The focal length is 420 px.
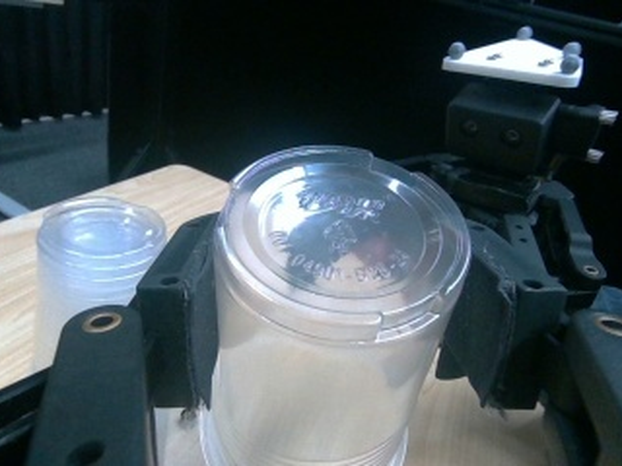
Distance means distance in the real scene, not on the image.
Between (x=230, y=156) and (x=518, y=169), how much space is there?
117.9 cm

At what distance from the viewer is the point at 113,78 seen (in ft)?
4.580

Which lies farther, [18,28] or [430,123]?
[18,28]

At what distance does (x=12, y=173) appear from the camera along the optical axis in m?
1.677

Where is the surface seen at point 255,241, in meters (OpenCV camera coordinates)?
(-0.011, 0.002, 0.084)

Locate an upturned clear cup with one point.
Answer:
(327, 321)

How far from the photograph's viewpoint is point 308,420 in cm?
8.8

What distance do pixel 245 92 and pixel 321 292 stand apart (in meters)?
1.222

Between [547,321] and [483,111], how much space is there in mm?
151

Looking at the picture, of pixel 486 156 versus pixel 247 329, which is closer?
pixel 247 329

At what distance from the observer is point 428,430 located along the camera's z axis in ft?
1.173

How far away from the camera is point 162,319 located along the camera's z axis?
75 millimetres

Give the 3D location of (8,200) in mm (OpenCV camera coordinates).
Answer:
(-1077, -115, 1445)

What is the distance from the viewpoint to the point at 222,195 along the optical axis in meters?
0.649

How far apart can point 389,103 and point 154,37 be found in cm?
82.1

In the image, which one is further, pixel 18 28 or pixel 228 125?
pixel 18 28

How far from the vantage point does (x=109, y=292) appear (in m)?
0.163

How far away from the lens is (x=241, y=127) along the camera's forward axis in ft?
4.111
